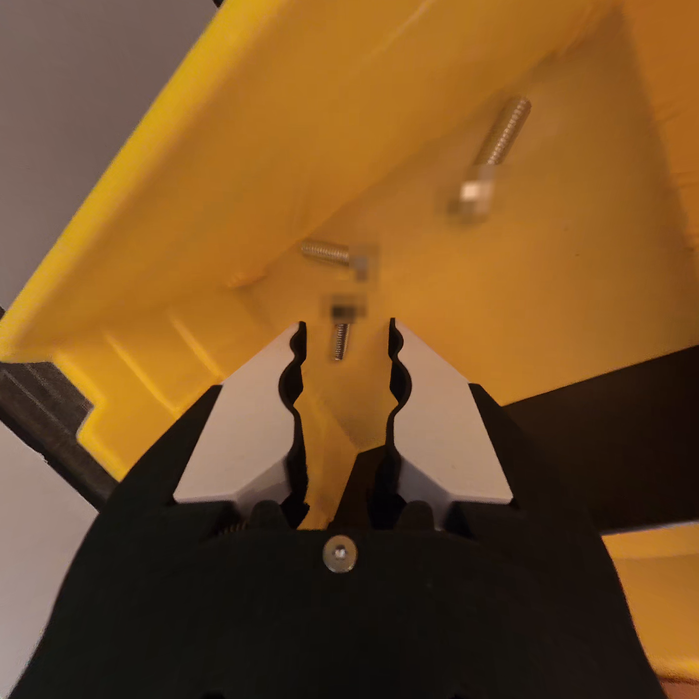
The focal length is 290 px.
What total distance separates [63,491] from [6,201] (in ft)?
7.831

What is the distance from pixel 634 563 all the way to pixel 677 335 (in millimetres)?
149

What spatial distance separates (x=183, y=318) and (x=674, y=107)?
20.4 centimetres

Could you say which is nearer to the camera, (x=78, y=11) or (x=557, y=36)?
(x=557, y=36)

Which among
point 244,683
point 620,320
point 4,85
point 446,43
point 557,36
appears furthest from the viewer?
point 4,85

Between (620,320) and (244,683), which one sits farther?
(620,320)

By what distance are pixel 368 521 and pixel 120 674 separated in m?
0.118

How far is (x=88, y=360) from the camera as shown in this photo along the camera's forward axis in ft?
0.331

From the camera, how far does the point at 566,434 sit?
0.409 feet

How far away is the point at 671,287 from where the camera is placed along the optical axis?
12.2 cm

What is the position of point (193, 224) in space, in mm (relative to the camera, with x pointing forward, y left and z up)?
(78, 41, 33)

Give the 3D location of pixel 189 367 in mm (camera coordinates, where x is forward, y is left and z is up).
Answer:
(128, 70, -8)

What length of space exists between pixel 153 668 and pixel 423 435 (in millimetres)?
62

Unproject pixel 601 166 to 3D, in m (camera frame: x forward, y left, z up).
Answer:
(0.113, -0.097, 0.071)

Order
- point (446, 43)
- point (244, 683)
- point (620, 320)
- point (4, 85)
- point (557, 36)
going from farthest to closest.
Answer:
point (4, 85), point (620, 320), point (557, 36), point (446, 43), point (244, 683)

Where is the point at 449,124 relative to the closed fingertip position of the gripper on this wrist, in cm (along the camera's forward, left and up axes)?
(-3.6, -4.0, 7.5)

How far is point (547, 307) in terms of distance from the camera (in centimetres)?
13.7

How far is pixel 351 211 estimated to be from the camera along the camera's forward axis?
142 mm

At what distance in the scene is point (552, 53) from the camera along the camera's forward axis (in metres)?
0.105

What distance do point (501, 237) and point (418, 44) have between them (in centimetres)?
8.6

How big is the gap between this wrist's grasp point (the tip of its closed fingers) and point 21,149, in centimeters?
22.0

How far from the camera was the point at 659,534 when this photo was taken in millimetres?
170

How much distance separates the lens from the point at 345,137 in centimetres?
8.4

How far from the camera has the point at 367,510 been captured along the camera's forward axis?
0.488 feet

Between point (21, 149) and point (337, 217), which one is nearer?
point (337, 217)

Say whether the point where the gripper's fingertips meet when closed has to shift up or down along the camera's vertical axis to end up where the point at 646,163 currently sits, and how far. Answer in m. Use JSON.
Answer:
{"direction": "up", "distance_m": 0.055}

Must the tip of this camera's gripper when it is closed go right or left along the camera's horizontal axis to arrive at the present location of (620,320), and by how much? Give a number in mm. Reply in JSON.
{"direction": "right", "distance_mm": 122}
